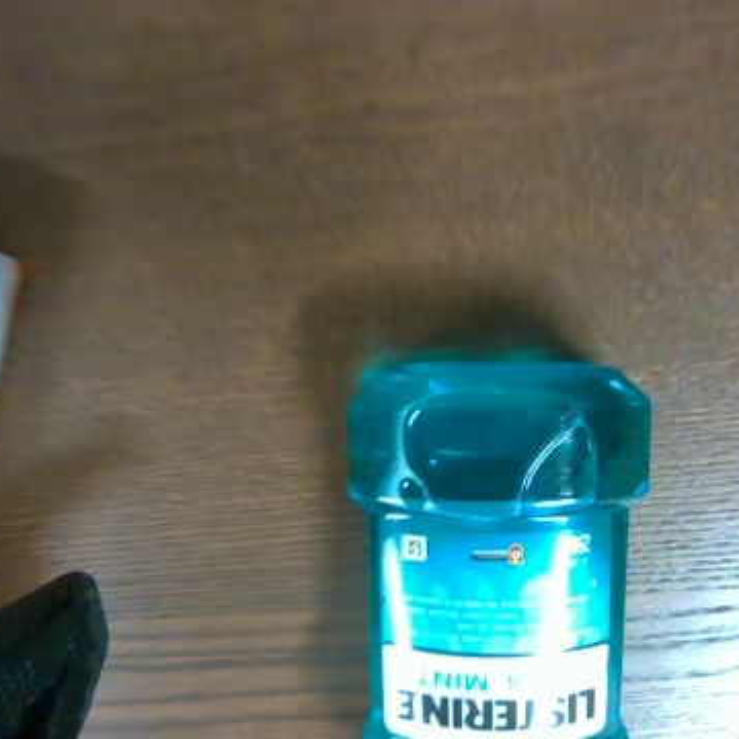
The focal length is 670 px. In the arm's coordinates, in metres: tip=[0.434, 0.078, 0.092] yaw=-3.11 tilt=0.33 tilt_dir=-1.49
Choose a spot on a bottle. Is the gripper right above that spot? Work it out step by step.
Bottle: at (495, 444)
Spot straight below the gripper: (428, 487)
Error right in the image ≈ 0.016 m
Error up in the image ≈ 0.010 m
Image right, in the arm's axes = (cos(yaw), sin(yaw)) = (cos(-3.11), sin(-3.11)) = (-1.000, -0.032)
Image up, in the arm's axes = (-sin(yaw), cos(yaw)) = (0.032, -1.000)
Move = error right * image right + error up * image up = 0.016 * (-1.000, -0.032) + 0.010 * (0.032, -1.000) = (-0.016, -0.011) m
Target = tip + move = (0.434, 0.078) + (-0.016, -0.011) = (0.418, 0.067) m
Length of the move = sqrt((-0.016)^2 + (-0.011)^2) = 0.019 m
Lined up (within 0.02 m)? 0.019 < 0.02, so yes
